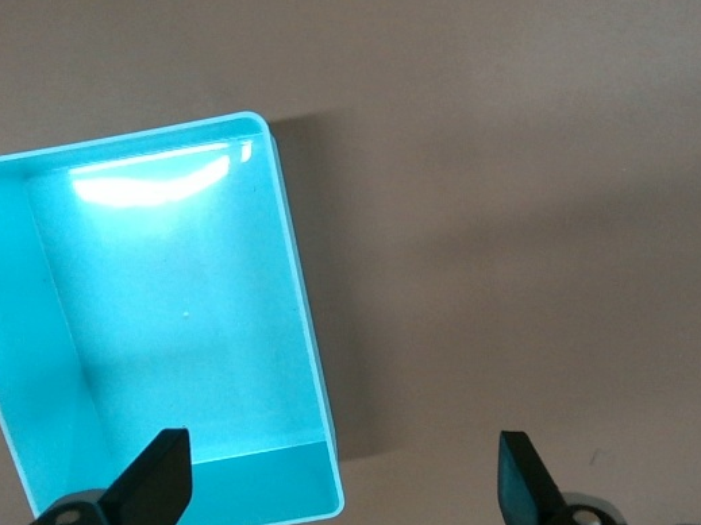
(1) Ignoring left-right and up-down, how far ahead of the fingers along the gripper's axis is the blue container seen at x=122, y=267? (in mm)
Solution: 306 mm
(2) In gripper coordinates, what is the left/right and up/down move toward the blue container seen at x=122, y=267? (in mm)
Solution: 218 mm left and 32 mm up
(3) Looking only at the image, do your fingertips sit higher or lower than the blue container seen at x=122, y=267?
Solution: lower
